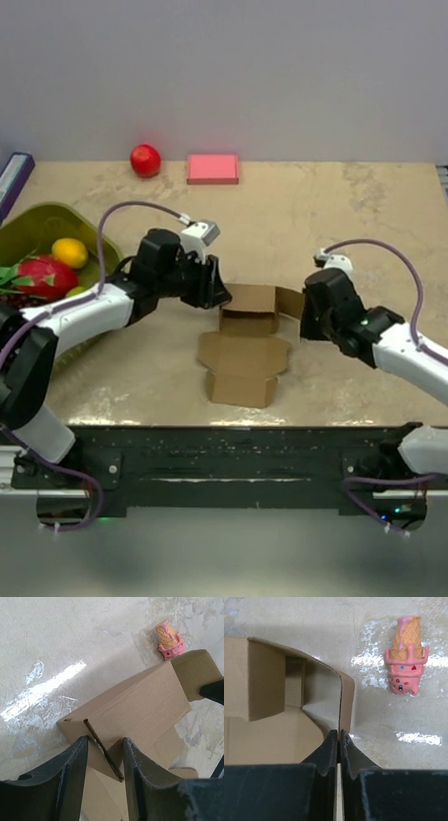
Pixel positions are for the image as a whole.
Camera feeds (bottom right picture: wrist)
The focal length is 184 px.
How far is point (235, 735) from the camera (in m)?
0.257
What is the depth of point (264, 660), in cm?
13.8
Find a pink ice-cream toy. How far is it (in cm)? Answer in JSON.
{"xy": [404, 655], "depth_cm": 16.6}
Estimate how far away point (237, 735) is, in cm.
25.6
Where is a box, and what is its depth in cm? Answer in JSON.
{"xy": [225, 671], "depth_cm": 12.8}
